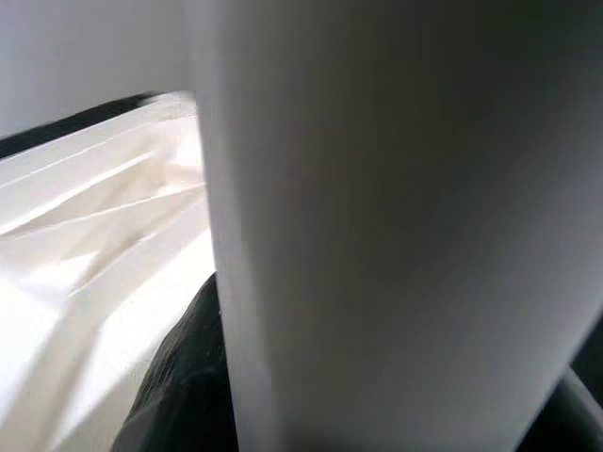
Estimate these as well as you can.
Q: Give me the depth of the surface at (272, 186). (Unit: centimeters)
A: About 5.6 cm from the camera.
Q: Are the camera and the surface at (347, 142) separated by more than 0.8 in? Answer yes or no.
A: Yes
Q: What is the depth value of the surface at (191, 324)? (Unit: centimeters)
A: The depth is 7.0 cm.
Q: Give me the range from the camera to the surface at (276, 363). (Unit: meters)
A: It's roughly 0.063 m from the lens.
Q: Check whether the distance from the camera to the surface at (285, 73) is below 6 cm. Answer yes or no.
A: Yes
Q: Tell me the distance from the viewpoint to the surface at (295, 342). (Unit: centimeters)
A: Estimated at 6.1 cm.
